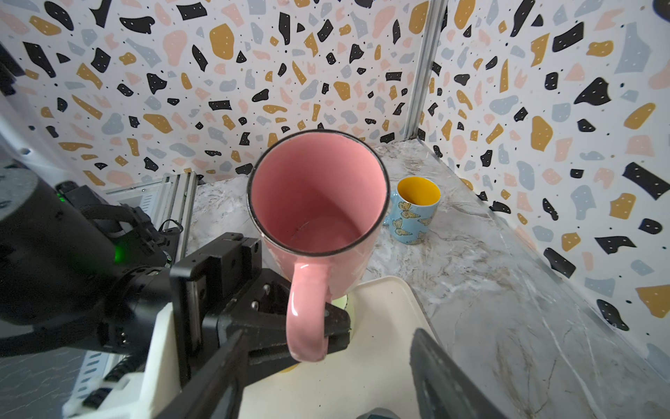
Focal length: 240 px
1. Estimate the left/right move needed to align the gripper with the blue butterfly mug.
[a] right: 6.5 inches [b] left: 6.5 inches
a
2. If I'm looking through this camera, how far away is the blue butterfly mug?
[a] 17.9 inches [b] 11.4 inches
a
